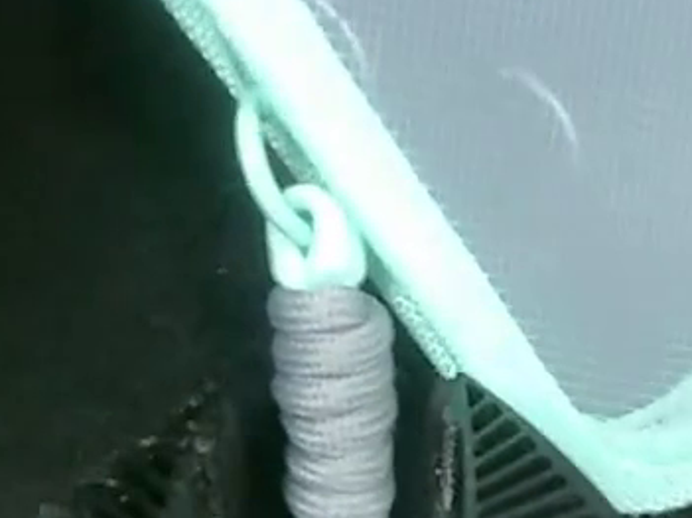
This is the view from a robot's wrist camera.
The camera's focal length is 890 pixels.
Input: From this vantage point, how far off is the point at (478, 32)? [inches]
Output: around 5.8 inches
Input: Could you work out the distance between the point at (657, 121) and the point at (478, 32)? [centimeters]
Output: around 3.5 centimeters
